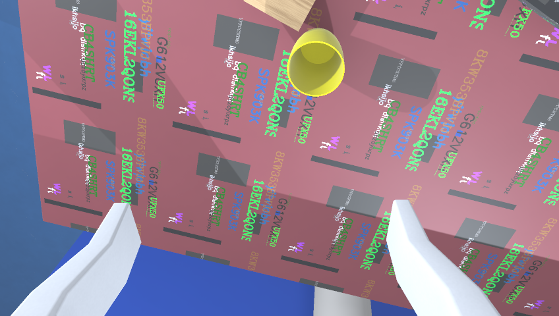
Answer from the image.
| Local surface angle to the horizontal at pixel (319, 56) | 0 deg |
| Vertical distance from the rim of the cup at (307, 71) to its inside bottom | 6.6cm |
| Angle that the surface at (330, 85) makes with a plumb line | 1 deg |
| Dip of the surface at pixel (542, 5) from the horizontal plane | 0 deg |
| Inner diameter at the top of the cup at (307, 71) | 4.6cm |
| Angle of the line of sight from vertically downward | 32 deg |
